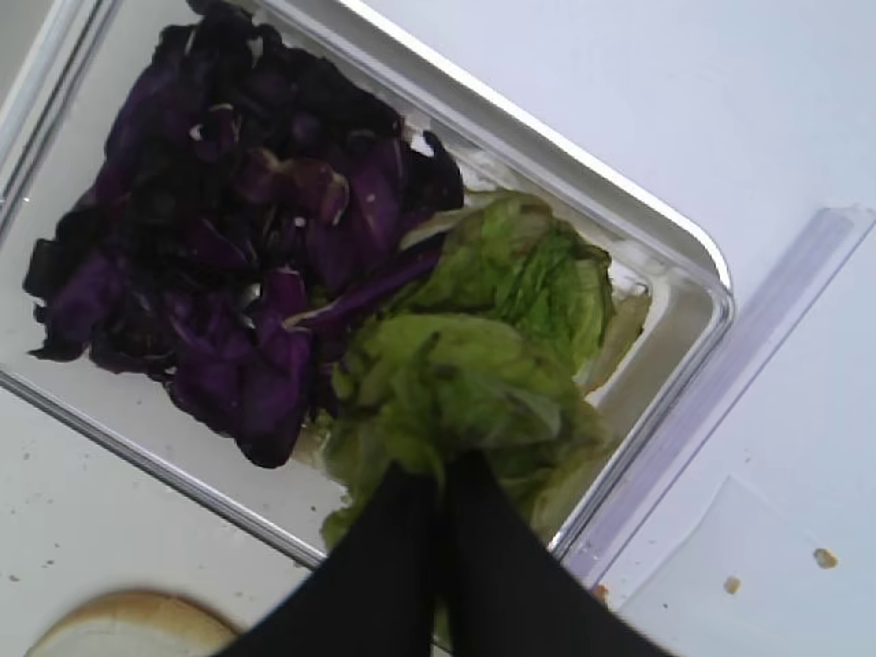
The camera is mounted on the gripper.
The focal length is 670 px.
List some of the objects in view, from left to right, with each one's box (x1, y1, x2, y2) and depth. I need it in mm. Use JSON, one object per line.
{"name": "metal tray", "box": [0, 0, 734, 565], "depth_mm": 234}
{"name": "purple cabbage", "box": [23, 0, 463, 467], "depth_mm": 210}
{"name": "bread slice", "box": [26, 593, 235, 657], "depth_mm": 246}
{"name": "clear plastic strip", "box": [564, 207, 876, 587], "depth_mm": 230}
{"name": "brown crumb", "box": [813, 548, 839, 569], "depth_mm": 249}

